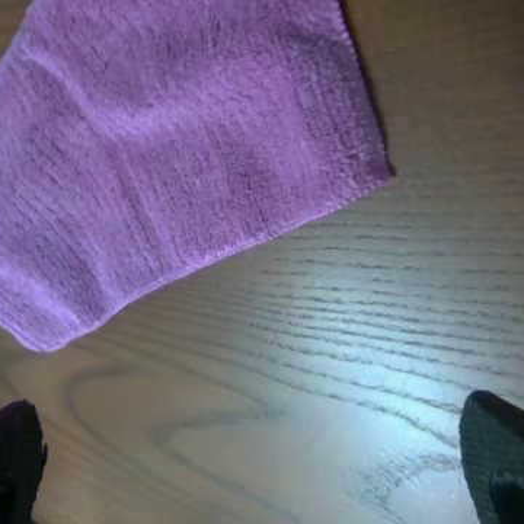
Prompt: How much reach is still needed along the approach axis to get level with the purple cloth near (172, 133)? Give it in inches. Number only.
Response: 6.1

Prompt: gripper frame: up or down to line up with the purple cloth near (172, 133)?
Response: up

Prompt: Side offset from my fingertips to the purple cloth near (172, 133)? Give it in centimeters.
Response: left: 3.3

